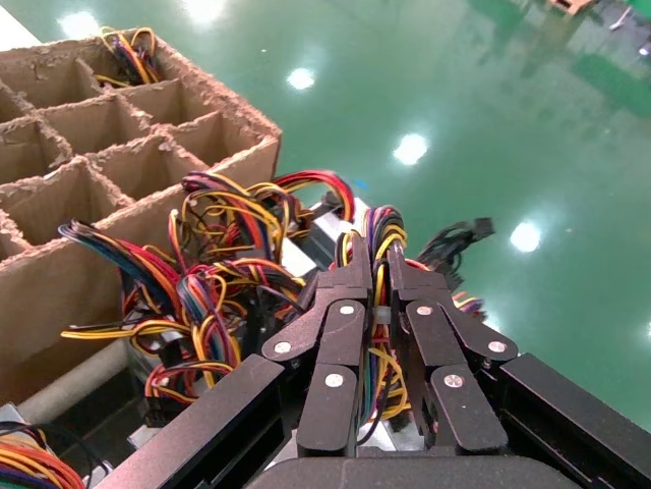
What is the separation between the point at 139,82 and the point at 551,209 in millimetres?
2455

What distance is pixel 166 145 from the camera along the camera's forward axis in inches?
20.30

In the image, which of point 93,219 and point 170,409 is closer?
point 170,409

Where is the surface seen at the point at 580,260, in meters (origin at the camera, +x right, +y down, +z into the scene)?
(1.351, 0.084, 2.273)

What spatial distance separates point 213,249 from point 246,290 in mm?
66

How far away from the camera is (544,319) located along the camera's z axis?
76.30 inches

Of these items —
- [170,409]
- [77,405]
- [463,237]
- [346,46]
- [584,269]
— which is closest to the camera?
[170,409]

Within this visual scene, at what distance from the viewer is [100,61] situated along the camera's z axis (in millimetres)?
575

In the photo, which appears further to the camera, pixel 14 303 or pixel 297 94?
pixel 297 94

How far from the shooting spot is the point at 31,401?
0.39 m

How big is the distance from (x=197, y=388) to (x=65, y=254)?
16.4 cm

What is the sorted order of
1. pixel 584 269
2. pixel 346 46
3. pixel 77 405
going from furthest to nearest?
pixel 346 46 → pixel 584 269 → pixel 77 405

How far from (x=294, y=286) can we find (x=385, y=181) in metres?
1.91

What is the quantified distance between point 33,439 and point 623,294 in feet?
8.56

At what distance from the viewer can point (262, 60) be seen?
2.56 m

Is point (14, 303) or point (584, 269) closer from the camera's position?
point (14, 303)

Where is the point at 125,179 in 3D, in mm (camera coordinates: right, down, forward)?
(-223, -72, 507)

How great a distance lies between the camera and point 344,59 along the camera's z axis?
9.319 feet

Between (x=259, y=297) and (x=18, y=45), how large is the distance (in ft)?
2.92

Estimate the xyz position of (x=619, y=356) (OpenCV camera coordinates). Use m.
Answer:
(1.346, 0.510, 1.940)

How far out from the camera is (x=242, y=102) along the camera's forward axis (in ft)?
1.86

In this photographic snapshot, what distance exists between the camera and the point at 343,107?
2.51m

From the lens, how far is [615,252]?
2417mm
